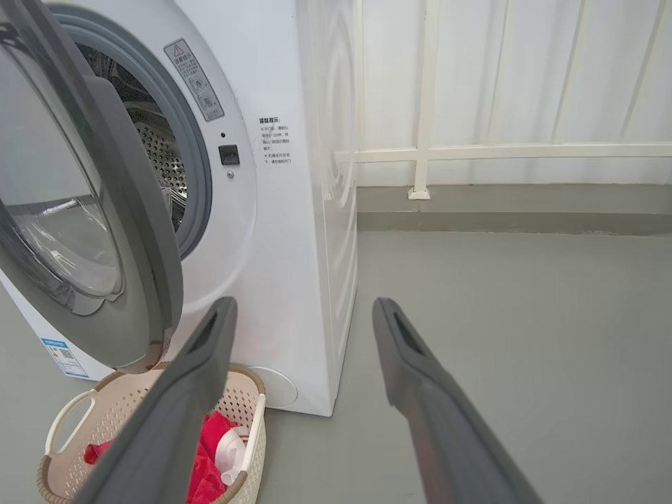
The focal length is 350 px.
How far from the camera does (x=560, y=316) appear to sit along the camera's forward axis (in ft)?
2.629

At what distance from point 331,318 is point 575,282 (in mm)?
730

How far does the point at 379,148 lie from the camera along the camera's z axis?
122.2 cm

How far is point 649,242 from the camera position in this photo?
3.541ft

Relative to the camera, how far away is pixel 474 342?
2.433 ft

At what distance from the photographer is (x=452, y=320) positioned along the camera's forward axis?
803 mm

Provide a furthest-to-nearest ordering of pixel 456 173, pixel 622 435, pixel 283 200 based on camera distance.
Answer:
pixel 456 173, pixel 622 435, pixel 283 200

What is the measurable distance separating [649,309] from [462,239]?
46.4 cm

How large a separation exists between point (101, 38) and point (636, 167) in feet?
5.168

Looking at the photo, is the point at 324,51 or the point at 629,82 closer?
the point at 324,51

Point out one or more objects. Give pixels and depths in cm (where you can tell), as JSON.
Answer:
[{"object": "door", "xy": [132, 231]}, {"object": "cream basket", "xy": [253, 393], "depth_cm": 49.5}, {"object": "white railing", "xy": [427, 151], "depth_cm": 113.5}, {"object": "white washing machine", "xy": [294, 246], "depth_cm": 40.0}]

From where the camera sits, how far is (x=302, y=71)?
311 millimetres

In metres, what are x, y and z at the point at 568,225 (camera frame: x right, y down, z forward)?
(0.721, -0.082, 1.165)

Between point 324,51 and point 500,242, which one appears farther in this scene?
point 500,242

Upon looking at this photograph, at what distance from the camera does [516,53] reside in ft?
3.496

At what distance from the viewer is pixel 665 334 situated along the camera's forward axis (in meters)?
0.733

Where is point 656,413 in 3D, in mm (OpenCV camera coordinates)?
(502, 253, 580)

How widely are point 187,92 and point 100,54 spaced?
111 millimetres
